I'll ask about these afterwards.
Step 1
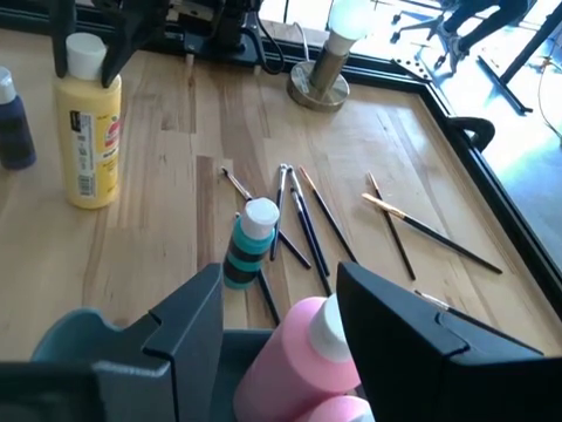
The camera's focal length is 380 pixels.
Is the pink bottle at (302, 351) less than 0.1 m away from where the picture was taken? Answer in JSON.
{"answer": false}
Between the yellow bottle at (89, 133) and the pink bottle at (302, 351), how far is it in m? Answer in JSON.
{"answer_m": 0.24}
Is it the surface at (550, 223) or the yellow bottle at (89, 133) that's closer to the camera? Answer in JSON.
{"answer": "yellow bottle at (89, 133)"}
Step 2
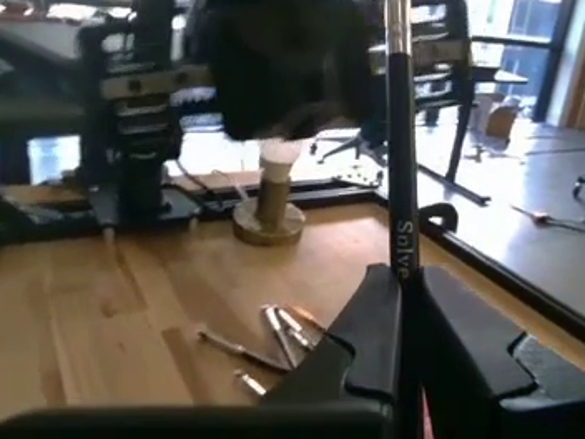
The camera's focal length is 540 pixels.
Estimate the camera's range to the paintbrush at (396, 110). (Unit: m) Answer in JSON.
{"answer_m": 0.11}
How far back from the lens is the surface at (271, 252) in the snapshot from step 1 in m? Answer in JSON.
{"answer_m": 0.39}
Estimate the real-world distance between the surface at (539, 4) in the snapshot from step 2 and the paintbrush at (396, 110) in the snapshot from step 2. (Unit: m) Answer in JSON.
{"answer_m": 5.66}
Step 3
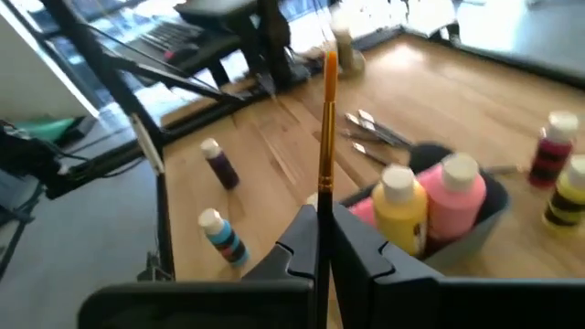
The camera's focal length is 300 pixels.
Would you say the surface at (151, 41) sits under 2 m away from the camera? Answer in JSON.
{"answer": true}
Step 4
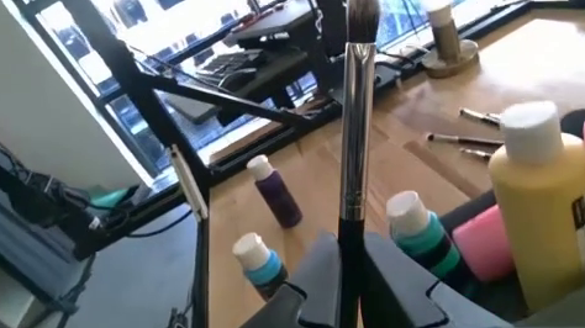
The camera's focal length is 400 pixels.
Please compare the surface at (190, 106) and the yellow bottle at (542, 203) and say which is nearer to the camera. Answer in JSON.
{"answer": "yellow bottle at (542, 203)"}
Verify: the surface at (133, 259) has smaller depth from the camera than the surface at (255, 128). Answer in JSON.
{"answer": false}
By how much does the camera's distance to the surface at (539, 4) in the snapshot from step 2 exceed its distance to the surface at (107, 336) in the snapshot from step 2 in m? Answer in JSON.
{"answer_m": 4.30}
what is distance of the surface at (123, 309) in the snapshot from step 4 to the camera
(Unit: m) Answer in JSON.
{"answer_m": 2.27}
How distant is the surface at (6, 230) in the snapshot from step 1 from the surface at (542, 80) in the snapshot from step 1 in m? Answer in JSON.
{"answer_m": 4.03}
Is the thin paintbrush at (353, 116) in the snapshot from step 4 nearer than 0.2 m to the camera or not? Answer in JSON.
{"answer": true}
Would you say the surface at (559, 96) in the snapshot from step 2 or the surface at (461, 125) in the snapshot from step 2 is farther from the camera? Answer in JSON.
{"answer": "surface at (559, 96) in the snapshot from step 2"}
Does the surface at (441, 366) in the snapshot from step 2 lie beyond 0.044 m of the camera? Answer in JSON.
{"answer": true}
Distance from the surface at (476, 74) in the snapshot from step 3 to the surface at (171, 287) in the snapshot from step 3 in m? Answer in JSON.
{"answer_m": 0.72}
